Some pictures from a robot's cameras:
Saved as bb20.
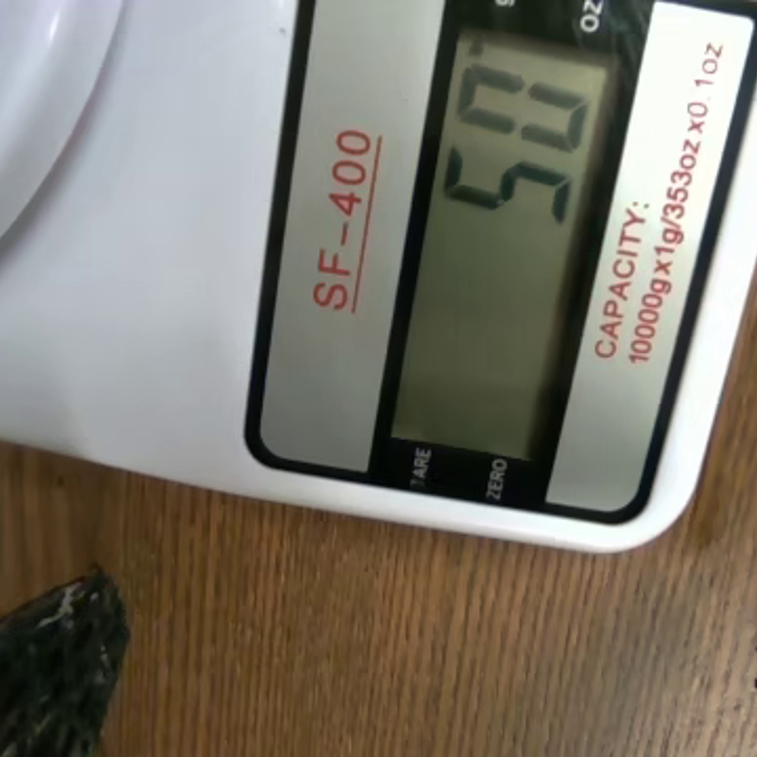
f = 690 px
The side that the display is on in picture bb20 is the right.
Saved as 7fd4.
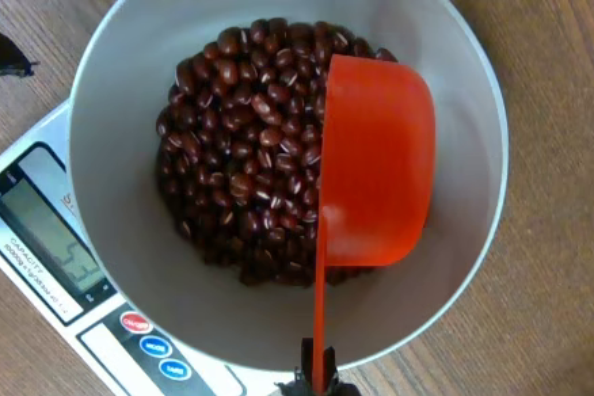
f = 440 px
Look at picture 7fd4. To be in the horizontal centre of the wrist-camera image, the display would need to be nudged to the right.
